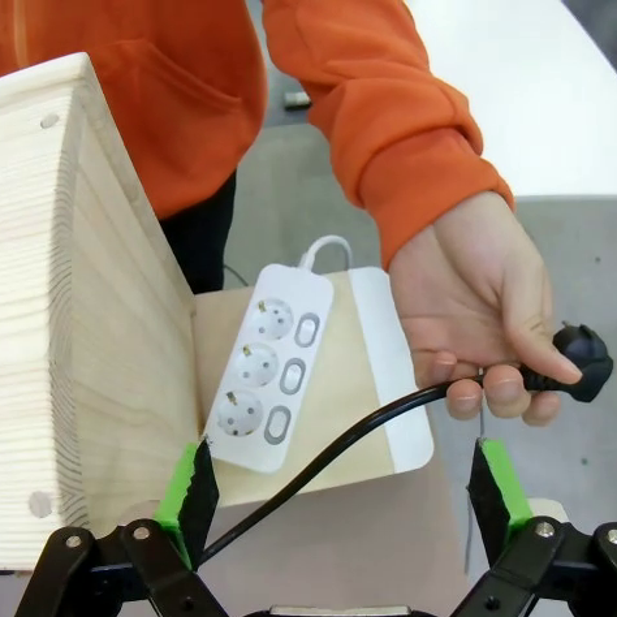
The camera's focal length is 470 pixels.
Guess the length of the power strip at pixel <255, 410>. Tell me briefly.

I'd say 0.177 m.

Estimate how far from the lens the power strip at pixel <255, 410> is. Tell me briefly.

It's about 0.373 m away.

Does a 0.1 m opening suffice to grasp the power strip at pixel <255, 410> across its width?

Yes.

